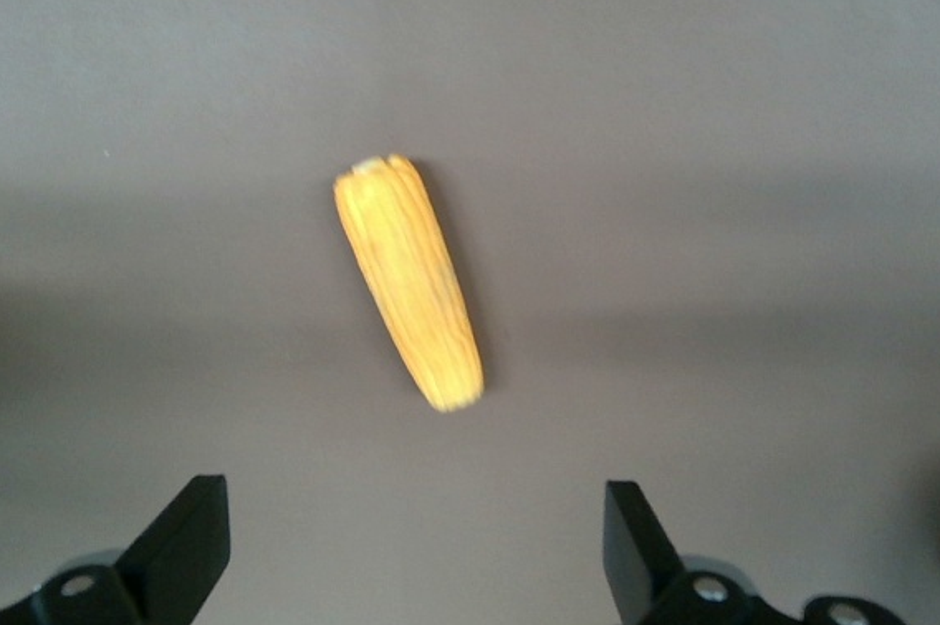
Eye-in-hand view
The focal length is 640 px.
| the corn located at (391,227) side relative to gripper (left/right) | Left |
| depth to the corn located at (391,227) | 35.2 cm |
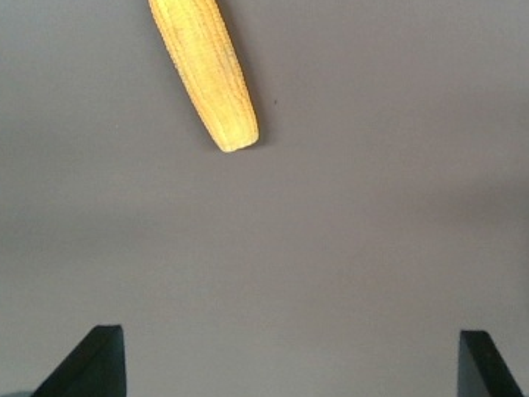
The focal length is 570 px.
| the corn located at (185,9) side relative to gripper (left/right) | Left |
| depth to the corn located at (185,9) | 45.0 cm |
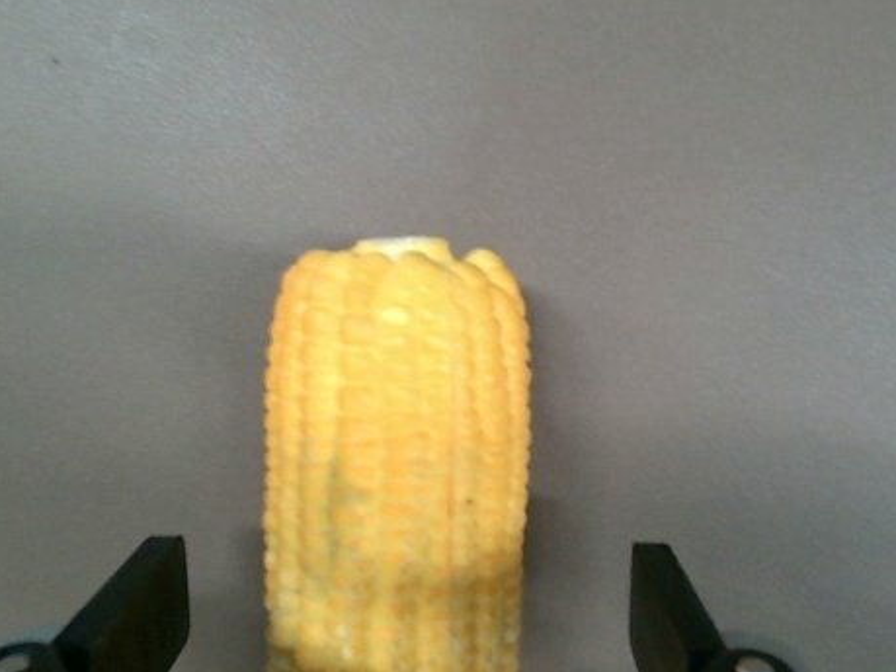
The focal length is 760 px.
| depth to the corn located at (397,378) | 13.0 cm |
